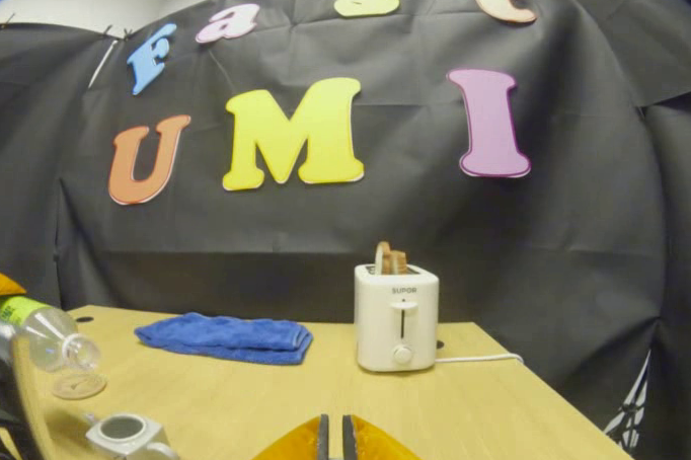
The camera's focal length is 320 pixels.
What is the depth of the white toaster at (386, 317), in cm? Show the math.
Actual size ≈ 12.3 cm
Endpoints: (355, 317), (437, 317)
Apparent size = 437 − 355 = 82 px
Distance = focal length × actual size ÷ apparent size = 320 × 12.3 ÷ 82 = 48.0 cm
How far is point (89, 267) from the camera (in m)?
0.834
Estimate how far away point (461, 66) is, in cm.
55.9
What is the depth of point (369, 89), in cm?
62.6
